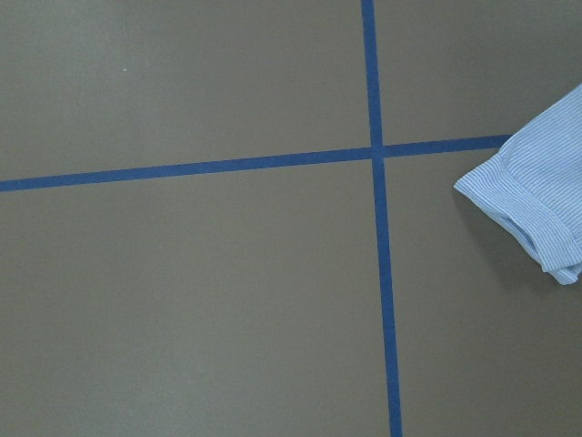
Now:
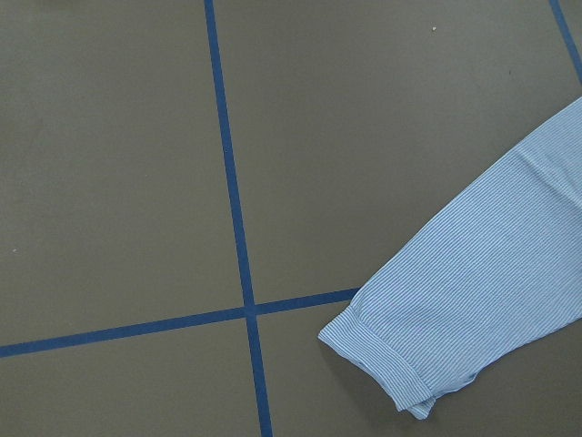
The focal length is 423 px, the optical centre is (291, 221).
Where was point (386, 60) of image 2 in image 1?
out of view
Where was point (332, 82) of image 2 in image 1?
out of view
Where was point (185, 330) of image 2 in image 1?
[304, 167]
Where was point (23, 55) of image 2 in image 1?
out of view
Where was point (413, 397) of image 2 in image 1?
[563, 259]
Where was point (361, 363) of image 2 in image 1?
[505, 217]
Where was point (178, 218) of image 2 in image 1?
[300, 40]
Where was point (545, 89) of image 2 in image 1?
out of view
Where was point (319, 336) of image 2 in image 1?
[456, 185]
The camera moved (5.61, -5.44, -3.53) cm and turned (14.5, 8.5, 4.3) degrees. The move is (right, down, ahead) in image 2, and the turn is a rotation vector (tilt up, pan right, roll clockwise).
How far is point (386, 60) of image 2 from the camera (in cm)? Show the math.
Same point in image 1: out of view, so can't triangulate
Estimated depth ≈ 46.9 cm
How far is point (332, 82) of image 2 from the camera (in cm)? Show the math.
Same point in image 1: out of view, so can't triangulate
Estimated depth ≈ 46.1 cm
